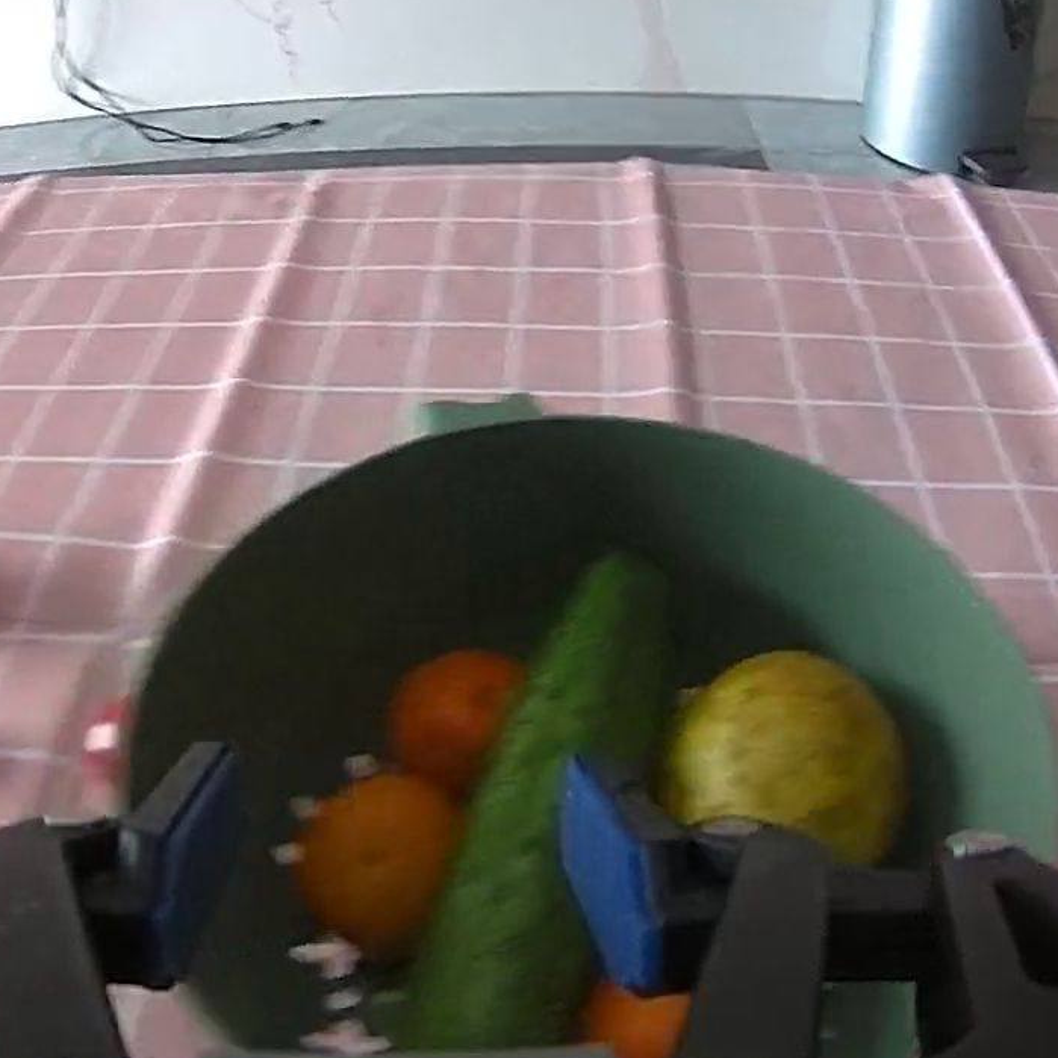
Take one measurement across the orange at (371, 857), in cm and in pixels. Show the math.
Real span ≈ 4.2 cm
Edge pixels: (339, 936), (406, 773)
Apparent span = √((406 - 339)² + (936 - 773)²) = 176 px
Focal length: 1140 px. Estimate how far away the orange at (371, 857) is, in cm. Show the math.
Distance from the camera = focal length × real span / apparent span = 1140 × 4.2 / 176 = 27.2 cm
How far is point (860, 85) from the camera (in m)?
1.599
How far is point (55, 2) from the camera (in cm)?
163.7
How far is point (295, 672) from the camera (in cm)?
28.3
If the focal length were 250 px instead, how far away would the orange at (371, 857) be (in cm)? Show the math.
Distance from the camera = focal length × real span / apparent span = 250 × 4.2 / 176 = 6.0 cm
